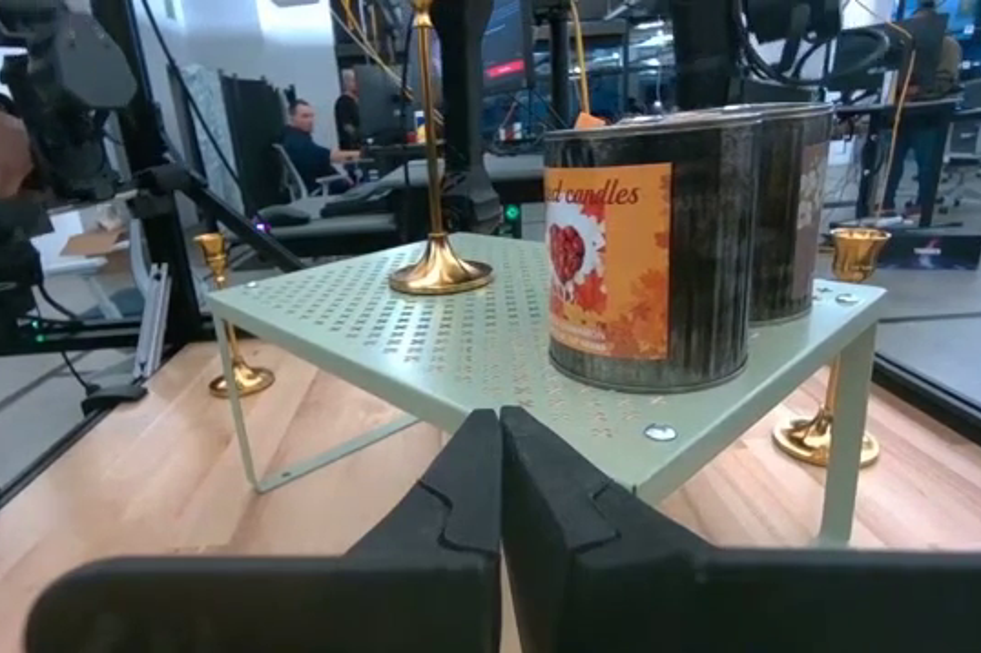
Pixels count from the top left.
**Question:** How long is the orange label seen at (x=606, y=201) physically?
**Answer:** About 63 millimetres

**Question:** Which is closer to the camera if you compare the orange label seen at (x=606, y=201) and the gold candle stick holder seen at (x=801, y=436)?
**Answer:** The orange label

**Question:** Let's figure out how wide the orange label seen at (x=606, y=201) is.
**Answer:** About 41 millimetres

